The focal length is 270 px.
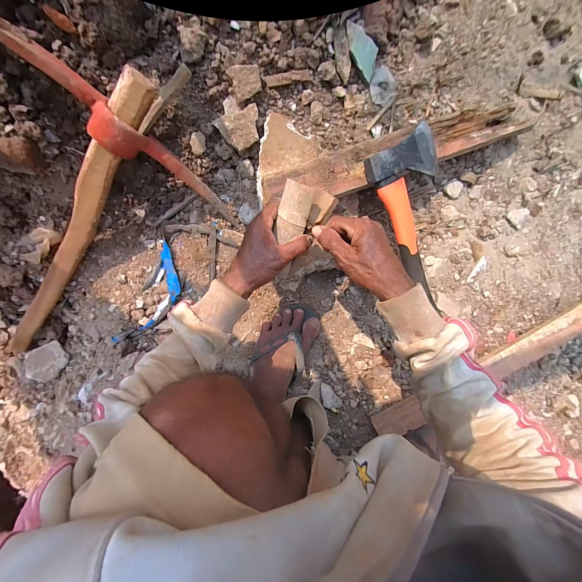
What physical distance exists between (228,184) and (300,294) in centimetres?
26.4

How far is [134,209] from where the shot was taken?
21.15 inches

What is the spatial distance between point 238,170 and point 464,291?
50.4 cm

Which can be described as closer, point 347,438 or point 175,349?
point 175,349

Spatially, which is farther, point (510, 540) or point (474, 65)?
point (474, 65)

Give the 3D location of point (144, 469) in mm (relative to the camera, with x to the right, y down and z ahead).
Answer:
(-65, 79, 121)

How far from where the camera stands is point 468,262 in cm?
53.2

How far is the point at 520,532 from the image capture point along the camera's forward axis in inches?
5.74

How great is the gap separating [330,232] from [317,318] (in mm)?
244

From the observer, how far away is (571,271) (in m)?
0.540

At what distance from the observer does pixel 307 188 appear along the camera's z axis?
1.139 feet

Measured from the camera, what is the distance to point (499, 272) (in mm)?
541

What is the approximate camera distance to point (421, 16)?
504 millimetres

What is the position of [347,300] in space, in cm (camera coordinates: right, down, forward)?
(11.3, 1.8, 54.6)

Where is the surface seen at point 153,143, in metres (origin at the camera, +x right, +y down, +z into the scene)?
(-0.212, -0.229, 0.422)

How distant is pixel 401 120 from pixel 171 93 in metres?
0.418

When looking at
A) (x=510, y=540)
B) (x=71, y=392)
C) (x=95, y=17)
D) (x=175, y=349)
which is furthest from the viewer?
(x=71, y=392)

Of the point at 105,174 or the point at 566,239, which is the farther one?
the point at 566,239

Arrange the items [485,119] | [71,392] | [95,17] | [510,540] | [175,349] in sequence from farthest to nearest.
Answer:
[71,392] → [485,119] → [95,17] → [175,349] → [510,540]

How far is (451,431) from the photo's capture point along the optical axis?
310mm

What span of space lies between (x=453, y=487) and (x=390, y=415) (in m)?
0.371

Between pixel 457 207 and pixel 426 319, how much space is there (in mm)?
353

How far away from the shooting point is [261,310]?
562 mm
